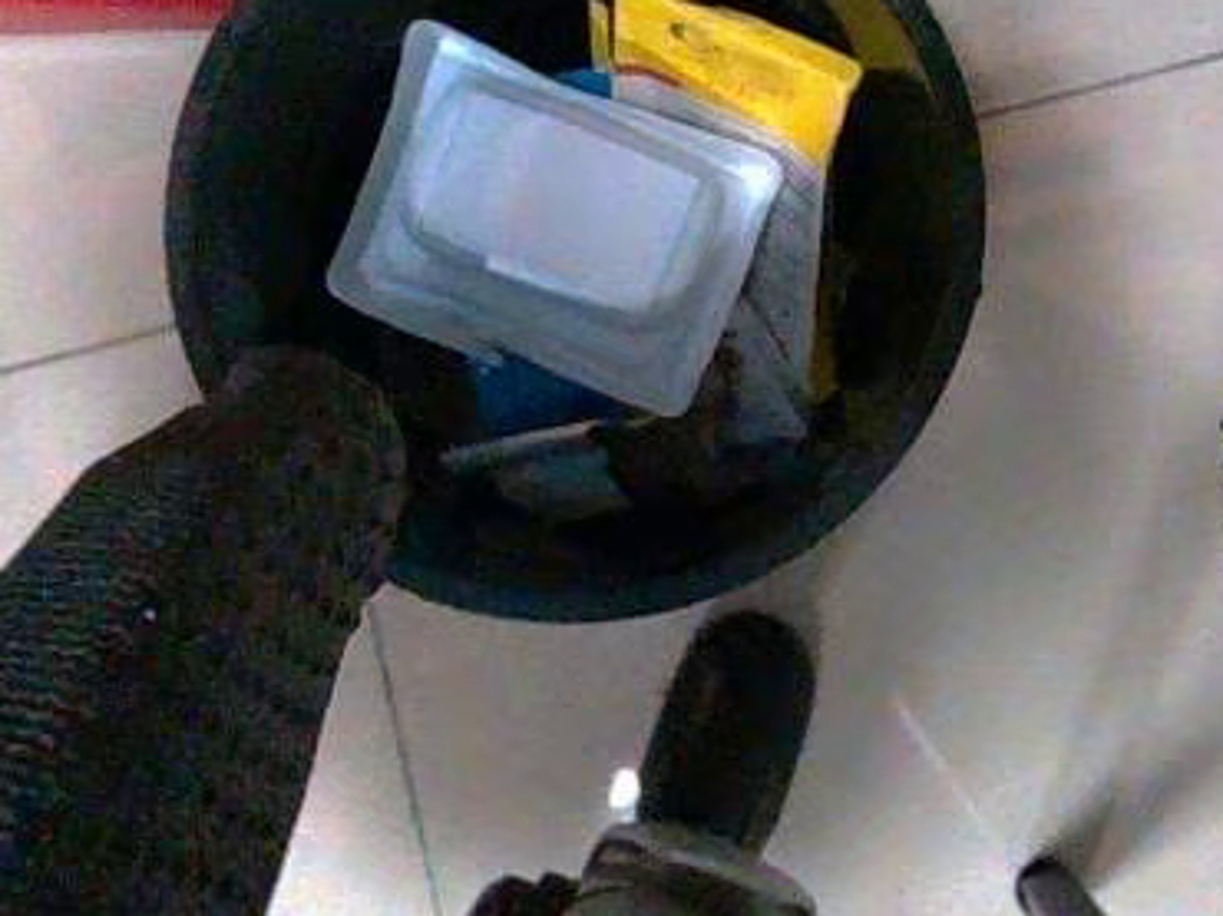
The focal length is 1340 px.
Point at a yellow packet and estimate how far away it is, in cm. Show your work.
Position in the image: (722, 71)
Endpoints: (611, 6), (844, 117)
Size in pixels = sqrt((844 - 611)**2 + (117 - 6)**2) = 258 px
True size ~ 10.5 cm
Depth = focal length * true size / size in pixels = 1340 * 10.5 / 258 = 54.5 cm
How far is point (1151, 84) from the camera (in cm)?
68.0
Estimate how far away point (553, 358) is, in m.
0.53
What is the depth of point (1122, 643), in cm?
63.7
